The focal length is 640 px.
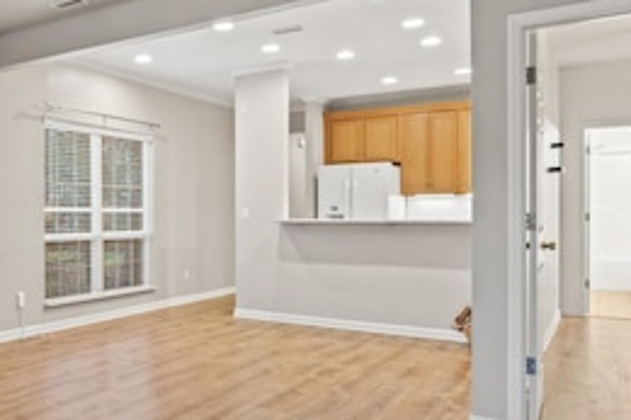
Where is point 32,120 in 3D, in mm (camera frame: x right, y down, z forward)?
(-2744, -880, 5716)

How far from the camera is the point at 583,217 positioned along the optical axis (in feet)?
26.1

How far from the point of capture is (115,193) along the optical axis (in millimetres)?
7119

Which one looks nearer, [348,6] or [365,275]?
[348,6]

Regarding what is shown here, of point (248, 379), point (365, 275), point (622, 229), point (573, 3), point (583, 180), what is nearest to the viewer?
point (573, 3)

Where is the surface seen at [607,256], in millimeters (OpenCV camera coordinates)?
(4013, 698, 10841)

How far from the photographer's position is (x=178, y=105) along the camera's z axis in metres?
8.13

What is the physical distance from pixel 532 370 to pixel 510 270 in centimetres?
60

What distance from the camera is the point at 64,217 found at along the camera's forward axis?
629 centimetres

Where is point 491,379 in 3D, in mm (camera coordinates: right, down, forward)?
(824, 871, 3589)

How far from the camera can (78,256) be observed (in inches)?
257

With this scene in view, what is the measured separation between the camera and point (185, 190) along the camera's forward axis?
326 inches

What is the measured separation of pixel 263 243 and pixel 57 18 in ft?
11.0

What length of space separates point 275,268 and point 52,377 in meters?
3.21

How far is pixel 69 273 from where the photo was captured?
20.8 ft

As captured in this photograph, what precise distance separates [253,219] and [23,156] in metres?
2.70

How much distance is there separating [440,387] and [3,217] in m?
3.84

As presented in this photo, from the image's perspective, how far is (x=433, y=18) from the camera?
18.6ft

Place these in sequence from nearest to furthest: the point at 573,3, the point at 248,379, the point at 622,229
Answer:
the point at 573,3, the point at 248,379, the point at 622,229

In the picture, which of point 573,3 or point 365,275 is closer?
point 573,3

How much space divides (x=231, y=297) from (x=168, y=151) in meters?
2.34

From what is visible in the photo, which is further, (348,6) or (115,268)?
(115,268)

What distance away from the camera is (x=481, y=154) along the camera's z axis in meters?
3.59
